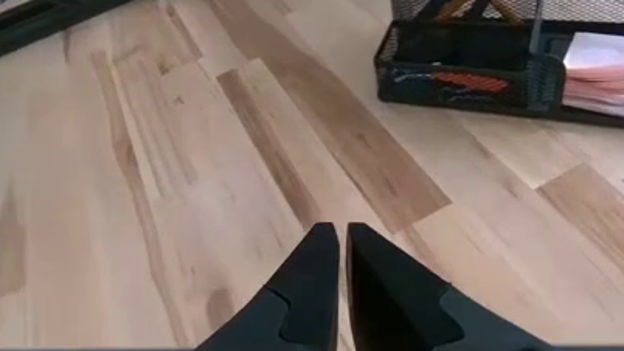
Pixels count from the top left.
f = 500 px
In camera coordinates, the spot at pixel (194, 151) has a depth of 39 cm.
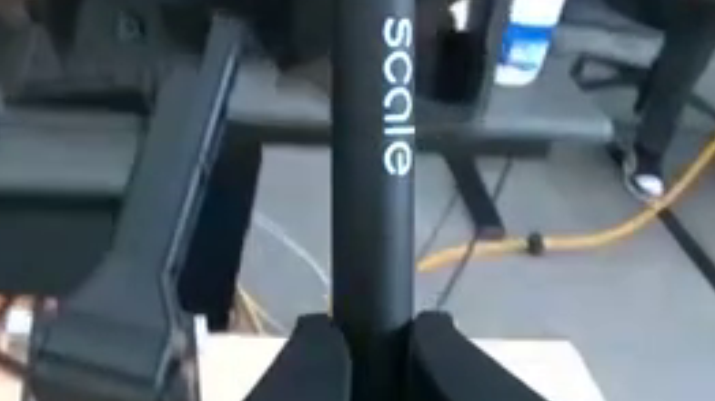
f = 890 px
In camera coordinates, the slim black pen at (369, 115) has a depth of 10 cm.
